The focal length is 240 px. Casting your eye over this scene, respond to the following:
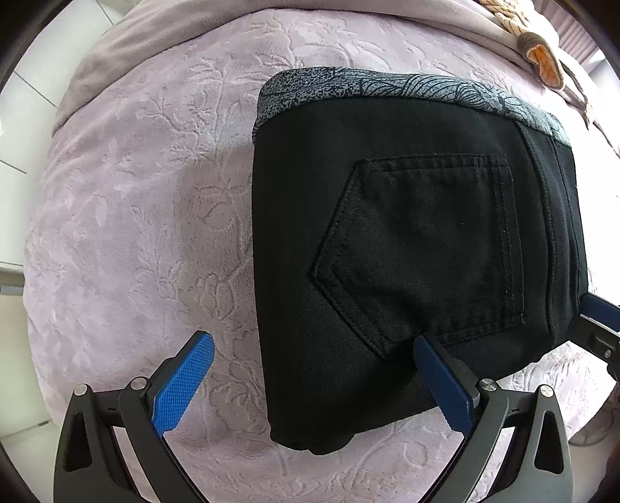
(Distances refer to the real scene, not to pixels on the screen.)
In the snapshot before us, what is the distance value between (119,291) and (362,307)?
17.7 cm

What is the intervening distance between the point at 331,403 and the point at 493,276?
112 millimetres

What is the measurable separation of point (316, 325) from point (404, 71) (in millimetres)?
235

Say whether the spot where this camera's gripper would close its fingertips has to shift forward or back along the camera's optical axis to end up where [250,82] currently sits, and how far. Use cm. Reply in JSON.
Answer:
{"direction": "forward", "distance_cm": 2.9}

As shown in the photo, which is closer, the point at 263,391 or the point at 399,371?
the point at 399,371

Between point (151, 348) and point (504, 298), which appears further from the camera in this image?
point (151, 348)

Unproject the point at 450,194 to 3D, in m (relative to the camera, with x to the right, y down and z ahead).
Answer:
(0.075, -0.037, 0.112)

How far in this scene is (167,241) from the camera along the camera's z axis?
14.6 centimetres

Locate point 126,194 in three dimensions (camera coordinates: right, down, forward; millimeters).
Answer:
(-156, -57, 150)

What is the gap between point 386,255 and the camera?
0.365 ft

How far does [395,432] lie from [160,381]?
148mm

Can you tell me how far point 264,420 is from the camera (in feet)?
0.427

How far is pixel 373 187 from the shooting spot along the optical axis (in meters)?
0.114

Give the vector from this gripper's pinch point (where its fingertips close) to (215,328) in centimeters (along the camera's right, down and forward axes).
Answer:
(-6.1, 0.7, 0.9)

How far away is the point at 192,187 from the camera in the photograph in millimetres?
150

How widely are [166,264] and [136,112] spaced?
17.9cm

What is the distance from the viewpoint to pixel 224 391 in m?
0.133

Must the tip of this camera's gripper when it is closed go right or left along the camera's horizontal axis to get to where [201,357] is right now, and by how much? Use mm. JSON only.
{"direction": "left", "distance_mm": 51}

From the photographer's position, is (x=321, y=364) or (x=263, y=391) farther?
(x=263, y=391)

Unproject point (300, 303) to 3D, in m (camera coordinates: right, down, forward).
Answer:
(-0.005, 0.018, 0.107)

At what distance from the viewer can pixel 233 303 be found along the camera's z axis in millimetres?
142

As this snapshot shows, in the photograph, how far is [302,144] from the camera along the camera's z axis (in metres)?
0.112

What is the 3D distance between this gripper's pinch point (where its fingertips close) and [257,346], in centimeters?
3.8

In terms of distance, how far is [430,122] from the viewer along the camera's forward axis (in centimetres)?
11.3

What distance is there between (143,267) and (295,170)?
5.10 inches
